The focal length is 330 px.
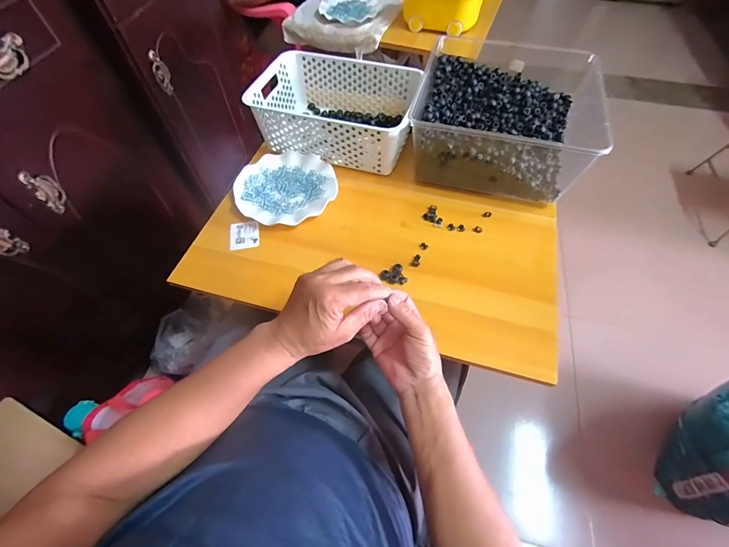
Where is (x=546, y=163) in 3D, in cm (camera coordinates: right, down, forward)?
(33.0, -19.8, 60.1)

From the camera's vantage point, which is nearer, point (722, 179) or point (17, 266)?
point (17, 266)

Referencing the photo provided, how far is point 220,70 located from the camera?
3.139 ft

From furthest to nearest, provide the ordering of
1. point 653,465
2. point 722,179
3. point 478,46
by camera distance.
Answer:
point 722,179, point 478,46, point 653,465

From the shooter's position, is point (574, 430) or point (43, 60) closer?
point (43, 60)

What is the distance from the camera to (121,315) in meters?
0.886

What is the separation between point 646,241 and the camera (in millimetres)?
1356

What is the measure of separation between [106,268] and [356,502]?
0.825 metres

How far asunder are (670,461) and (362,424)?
834 millimetres

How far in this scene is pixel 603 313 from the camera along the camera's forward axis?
54.97 inches

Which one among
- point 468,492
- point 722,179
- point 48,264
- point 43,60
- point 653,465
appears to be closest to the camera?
point 468,492

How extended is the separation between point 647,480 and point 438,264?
0.802 m

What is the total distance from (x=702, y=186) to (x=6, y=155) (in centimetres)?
201.4

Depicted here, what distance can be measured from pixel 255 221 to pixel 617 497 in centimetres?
107.0

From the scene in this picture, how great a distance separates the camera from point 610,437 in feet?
2.817

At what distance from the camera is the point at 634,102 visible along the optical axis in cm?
160.7

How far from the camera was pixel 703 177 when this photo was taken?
1.284 metres

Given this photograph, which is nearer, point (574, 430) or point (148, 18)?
point (148, 18)

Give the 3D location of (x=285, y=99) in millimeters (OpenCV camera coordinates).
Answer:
(-178, -390, 744)

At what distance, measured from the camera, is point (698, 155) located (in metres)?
1.321

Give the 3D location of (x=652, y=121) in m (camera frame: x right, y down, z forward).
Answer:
(1.303, -0.687, 1.505)

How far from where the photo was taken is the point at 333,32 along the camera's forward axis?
97.5 cm

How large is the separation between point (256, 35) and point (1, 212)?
3.503 feet
